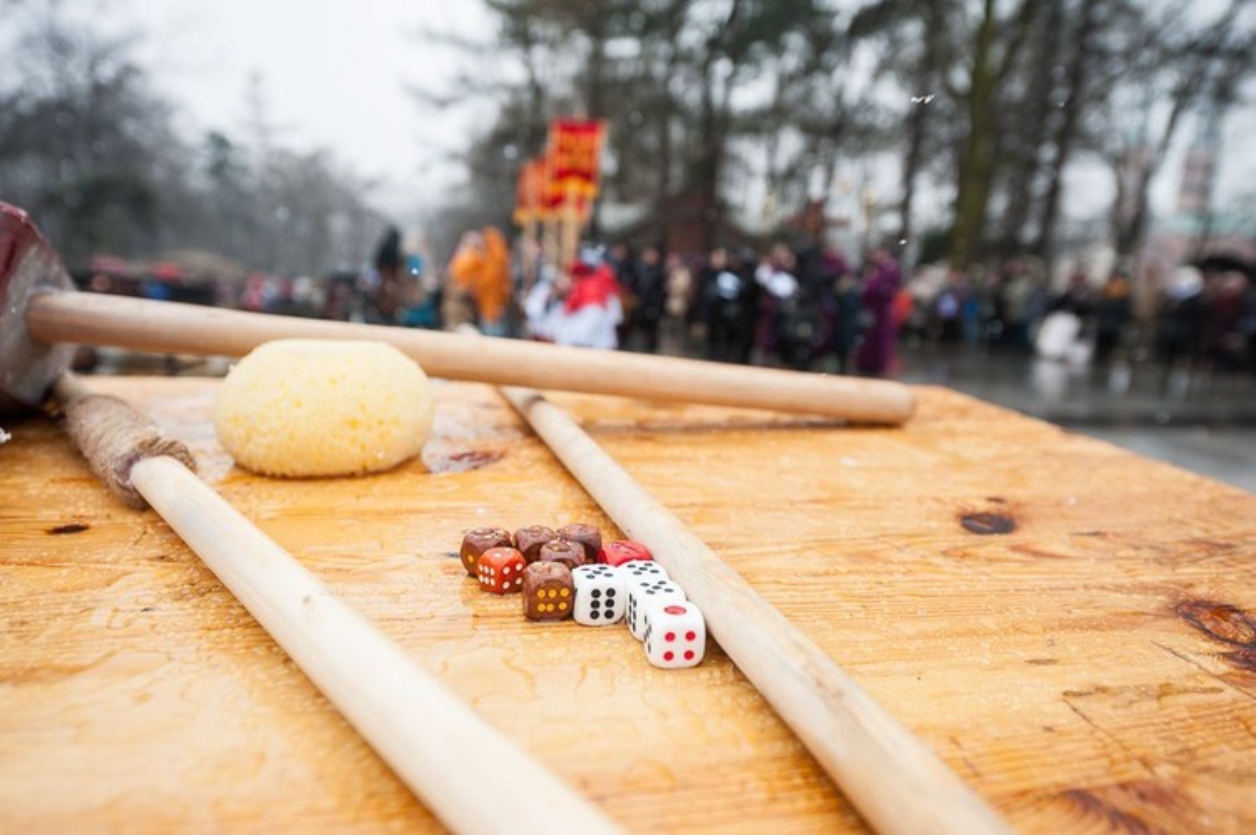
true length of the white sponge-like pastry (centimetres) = 12.2
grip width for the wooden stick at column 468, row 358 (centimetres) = 2.9
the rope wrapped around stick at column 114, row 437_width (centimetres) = 3.8
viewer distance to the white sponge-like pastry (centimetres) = 49.8
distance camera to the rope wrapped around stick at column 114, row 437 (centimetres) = 46.6
